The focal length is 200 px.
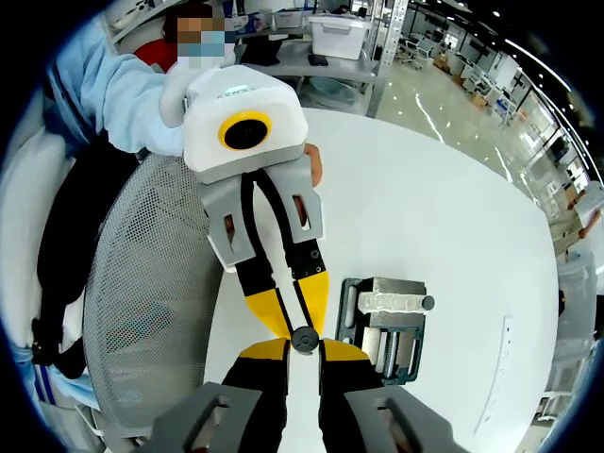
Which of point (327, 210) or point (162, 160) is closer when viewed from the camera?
point (162, 160)

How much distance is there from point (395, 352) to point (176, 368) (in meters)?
0.36

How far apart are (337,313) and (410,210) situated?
0.22m

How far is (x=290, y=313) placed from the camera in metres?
0.25

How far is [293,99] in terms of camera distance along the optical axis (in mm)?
79

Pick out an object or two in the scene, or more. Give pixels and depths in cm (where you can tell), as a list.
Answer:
- glass vial (392, 302)
- dark rubber stopper (304, 341): 11.7 cm
- mesh chair (142, 312)
- flat ruler-like strip (499, 378)
- small vise (382, 330): 22.5 cm

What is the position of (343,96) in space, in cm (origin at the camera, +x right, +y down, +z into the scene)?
(24.7, -90.6, 100.1)

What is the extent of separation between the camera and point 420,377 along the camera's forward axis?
21.8 centimetres

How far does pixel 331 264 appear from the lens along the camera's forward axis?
280 mm

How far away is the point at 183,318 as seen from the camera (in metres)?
0.26

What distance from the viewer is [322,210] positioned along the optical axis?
0.14 metres

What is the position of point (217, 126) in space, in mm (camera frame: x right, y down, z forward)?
(-40, -53, 75)

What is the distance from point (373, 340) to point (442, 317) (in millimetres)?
141

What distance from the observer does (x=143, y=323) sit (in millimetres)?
197

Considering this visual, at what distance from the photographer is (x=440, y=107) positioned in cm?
193.4

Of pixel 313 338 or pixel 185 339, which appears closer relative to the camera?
pixel 313 338

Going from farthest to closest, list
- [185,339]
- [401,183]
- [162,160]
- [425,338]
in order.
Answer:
1. [401,183]
2. [185,339]
3. [425,338]
4. [162,160]

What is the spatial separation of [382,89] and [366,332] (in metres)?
0.92
